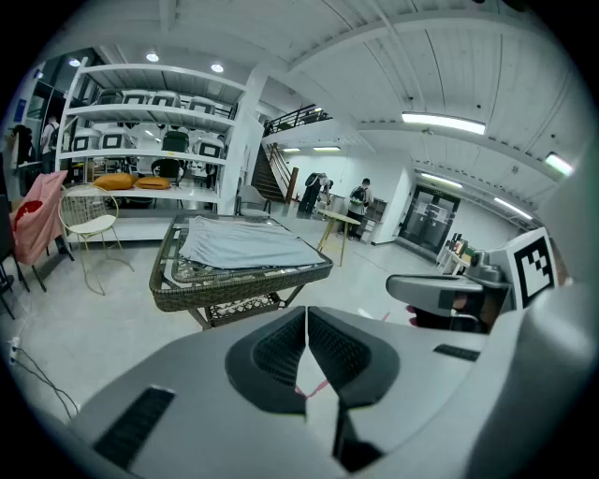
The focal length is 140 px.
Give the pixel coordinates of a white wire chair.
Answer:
(90,221)

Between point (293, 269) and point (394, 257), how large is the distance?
376.9 centimetres

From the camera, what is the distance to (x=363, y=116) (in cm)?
242.0

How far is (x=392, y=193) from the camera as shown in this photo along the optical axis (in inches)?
135.23

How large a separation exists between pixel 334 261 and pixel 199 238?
6.624 feet

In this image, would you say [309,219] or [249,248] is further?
[309,219]

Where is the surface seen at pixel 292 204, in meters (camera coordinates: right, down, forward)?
(-0.340, -1.218, 4.874)

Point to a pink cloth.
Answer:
(36,221)

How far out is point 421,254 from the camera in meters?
4.303

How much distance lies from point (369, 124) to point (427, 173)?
2.416 m

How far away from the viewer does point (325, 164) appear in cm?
492.8

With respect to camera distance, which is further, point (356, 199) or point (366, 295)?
point (356, 199)

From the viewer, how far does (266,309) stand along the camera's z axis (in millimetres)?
694

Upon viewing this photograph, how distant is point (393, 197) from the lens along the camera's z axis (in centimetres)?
344.0

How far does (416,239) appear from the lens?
4.743m

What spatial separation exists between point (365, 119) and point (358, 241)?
10.223 ft

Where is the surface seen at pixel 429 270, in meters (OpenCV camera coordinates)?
(3.440, 0.865, 3.036)

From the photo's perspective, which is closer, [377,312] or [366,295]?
[377,312]

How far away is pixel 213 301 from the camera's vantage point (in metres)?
0.319
